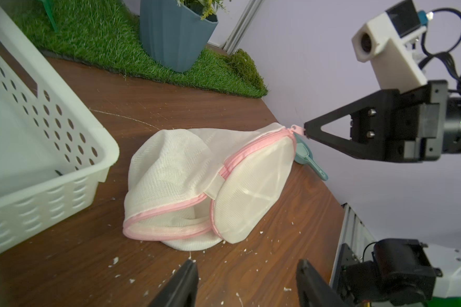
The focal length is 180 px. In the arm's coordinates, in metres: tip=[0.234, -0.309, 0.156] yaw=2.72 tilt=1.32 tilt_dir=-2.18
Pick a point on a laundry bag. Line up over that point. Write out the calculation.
Laundry bag: at (206, 178)
Going straight down, the gripper lands at: (160, 305)
Gap right in the picture ≈ -0.013 m (measured in the arm's xy plane; from this camera angle, the point appears right of the landing spot)
Gap up in the picture ≈ 0.082 m
Picture right, in the arm's axes = (cos(yaw), sin(yaw)) = (cos(2.72), sin(2.72)) = (-0.912, 0.409)
Picture up, in the arm's axes = (-sin(yaw), cos(yaw)) = (-0.409, -0.912)
Move = gap right * picture right + gap up * picture up = -0.013 * (-0.912, 0.409) + 0.082 * (-0.409, -0.912) = (-0.022, -0.080) m
Target = tip + move = (0.234, -0.309) + (-0.022, -0.080) = (0.212, -0.389) m
Distance to move = sqrt((-0.022)^2 + (-0.080)^2) = 0.083 m
Lined up before moving (within 0.02 m)? 0.083 >= 0.02, so no
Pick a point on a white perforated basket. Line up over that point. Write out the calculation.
White perforated basket: at (51, 139)
Going straight down, the gripper lands at: (160, 305)
Gap right in the picture ≈ -0.147 m
Gap up in the picture ≈ 0.102 m
Picture right, in the arm's axes = (cos(yaw), sin(yaw)) = (cos(2.72), sin(2.72)) = (-0.912, 0.409)
Picture up, in the arm's axes = (-sin(yaw), cos(yaw)) = (-0.409, -0.912)
Move = gap right * picture right + gap up * picture up = -0.147 * (-0.912, 0.409) + 0.102 * (-0.409, -0.912) = (0.092, -0.153) m
Target = tip + move = (0.234, -0.309) + (0.092, -0.153) = (0.326, -0.462) m
Distance to move = sqrt(0.092^2 + (-0.153)^2) = 0.179 m
Lined up before moving (within 0.02 m)? 0.179 >= 0.02, so no
